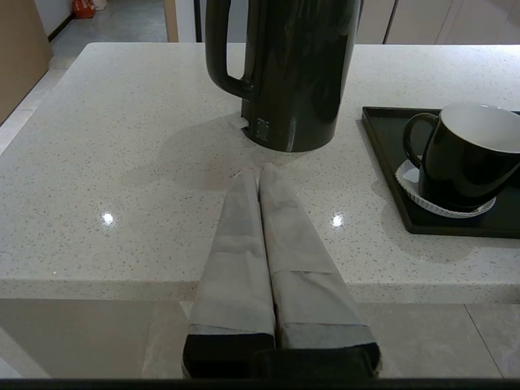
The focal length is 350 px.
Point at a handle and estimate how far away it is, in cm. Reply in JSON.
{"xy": [239, 87], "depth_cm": 41.7}
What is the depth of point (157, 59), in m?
0.68
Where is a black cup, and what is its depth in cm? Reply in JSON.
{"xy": [485, 141], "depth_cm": 33.3}
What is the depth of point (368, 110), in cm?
52.5
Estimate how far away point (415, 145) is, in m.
0.47
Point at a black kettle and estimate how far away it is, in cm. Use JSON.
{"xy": [302, 30], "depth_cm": 36.9}
